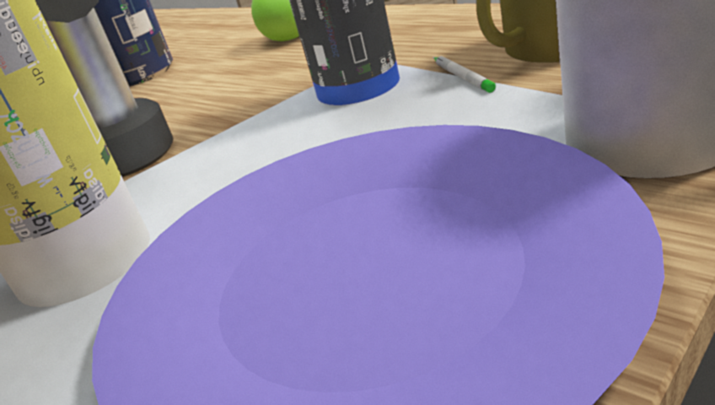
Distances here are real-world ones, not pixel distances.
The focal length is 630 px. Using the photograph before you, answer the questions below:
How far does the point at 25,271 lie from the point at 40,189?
0.153 ft

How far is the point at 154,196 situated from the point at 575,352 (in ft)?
0.947

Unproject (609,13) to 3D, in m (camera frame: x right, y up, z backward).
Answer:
(0.106, 0.079, -0.264)

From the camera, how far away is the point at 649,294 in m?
0.214

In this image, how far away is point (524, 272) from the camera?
0.254 meters

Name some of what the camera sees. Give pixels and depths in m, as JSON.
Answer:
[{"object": "pen", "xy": [465, 74], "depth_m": 0.438}]

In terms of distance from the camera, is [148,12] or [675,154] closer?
[675,154]

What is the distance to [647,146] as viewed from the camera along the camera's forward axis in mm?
287

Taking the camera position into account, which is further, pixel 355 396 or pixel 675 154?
pixel 675 154

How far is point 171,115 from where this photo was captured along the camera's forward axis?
53.5 cm

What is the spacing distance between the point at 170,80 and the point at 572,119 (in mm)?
434

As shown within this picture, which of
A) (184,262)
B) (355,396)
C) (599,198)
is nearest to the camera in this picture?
(355,396)

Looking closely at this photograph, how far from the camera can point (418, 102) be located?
0.431m

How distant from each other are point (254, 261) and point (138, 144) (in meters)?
0.183

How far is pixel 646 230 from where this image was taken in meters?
0.242

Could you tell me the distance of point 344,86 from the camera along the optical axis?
0.450 m

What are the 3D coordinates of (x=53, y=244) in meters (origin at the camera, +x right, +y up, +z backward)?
(-0.148, -0.020, -0.305)

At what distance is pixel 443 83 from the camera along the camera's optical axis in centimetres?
44.9
